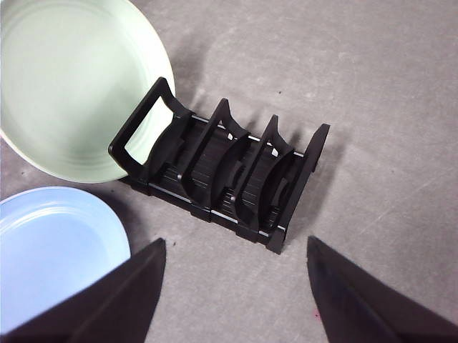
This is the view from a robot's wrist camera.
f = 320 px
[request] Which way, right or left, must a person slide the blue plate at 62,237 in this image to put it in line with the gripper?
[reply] Right
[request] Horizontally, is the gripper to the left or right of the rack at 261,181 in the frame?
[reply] Left
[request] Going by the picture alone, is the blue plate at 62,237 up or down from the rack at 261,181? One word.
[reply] Down
